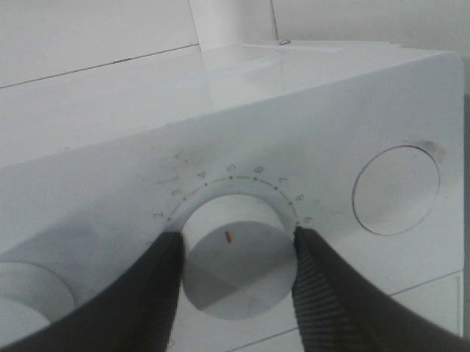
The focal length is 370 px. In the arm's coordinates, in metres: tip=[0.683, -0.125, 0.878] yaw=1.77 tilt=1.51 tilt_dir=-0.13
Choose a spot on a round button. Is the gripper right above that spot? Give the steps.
Round button: pixel (396, 189)
Spot straight below the gripper: (236, 256)
Error right in the picture ≈ -0.010 m (as if seen from straight overhead; perspective puts the point's pixel right of the landing spot)
Error up in the picture ≈ -0.011 m (as if seen from straight overhead; perspective puts the point's pixel above the landing spot)
Picture right, in the arm's axes = (cos(yaw), sin(yaw)) = (cos(1.77), sin(1.77)) = (-0.198, 0.980)
Picture up, in the arm's axes = (-sin(yaw), cos(yaw)) = (-0.980, -0.198)
Move = error right × picture right + error up × picture up = -0.010 × (-0.198, 0.980) + (-0.011) × (-0.980, -0.198) = (0.013, -0.008) m
Goal = tip + move = (0.683, -0.125) + (0.013, -0.008) = (0.696, -0.133) m
Distance to move = √(0.013² + (-0.008)²) = 0.015 m
Lined up (within 0.02 m)? 0.015 < 0.02, so yes
